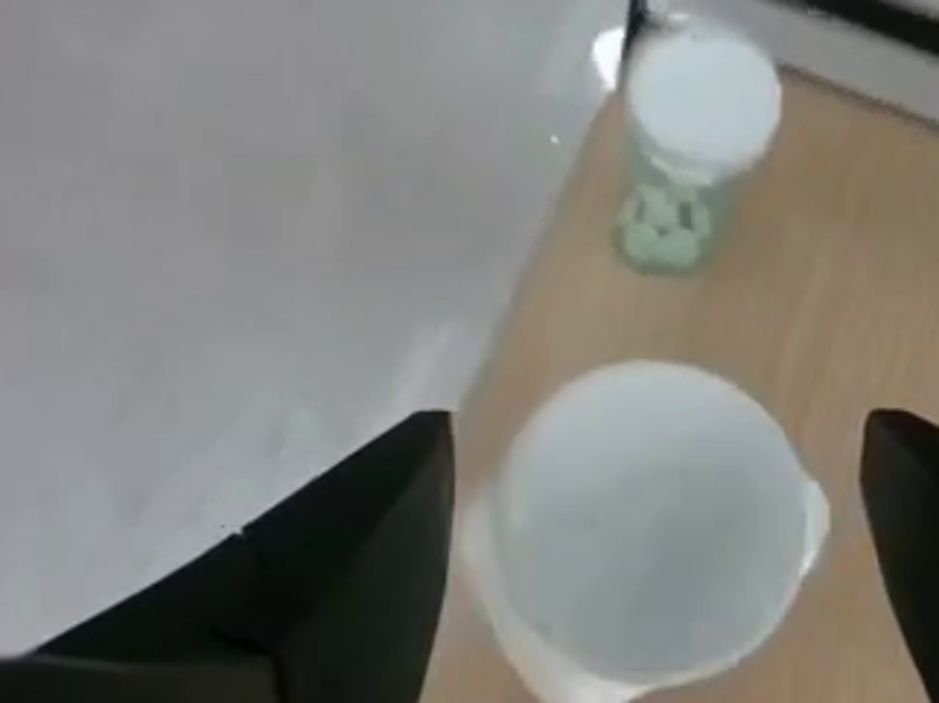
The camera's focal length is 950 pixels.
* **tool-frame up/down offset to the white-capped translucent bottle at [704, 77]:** Up by 1.4 in.
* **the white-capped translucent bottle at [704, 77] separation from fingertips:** 3.2 in.
